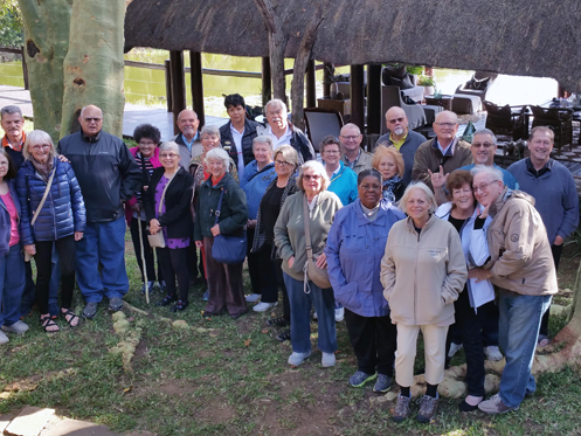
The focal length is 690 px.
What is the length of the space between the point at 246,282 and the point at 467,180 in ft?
9.96

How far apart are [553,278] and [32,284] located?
14.2ft

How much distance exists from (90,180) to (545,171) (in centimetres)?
364

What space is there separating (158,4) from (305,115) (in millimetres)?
2871

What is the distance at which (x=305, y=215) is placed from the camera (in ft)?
16.1

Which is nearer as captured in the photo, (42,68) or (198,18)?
(42,68)

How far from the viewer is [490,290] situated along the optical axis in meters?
4.43

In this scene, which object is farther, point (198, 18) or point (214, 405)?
point (198, 18)

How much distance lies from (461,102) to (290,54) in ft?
19.2

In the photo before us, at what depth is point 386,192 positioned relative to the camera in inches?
203

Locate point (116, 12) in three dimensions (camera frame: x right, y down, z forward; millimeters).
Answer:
(-1639, -1936, 6395)

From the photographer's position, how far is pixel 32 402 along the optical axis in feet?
15.7

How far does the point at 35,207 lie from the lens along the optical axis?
215 inches

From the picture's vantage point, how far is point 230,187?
561 centimetres

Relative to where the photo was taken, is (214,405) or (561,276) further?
(561,276)

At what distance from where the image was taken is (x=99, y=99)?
20.8ft

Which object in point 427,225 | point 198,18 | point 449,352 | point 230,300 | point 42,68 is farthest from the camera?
point 198,18

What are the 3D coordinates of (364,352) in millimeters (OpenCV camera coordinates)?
(515, 943, 4843)

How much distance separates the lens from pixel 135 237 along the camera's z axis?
21.5 ft

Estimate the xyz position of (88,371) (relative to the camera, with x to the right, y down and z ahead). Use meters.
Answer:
(-1.52, 1.15, 5.11)

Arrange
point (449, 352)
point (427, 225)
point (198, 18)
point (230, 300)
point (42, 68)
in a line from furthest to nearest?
point (198, 18) > point (42, 68) > point (230, 300) > point (449, 352) > point (427, 225)

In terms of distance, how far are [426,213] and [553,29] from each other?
382 cm

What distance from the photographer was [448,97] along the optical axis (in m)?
14.1
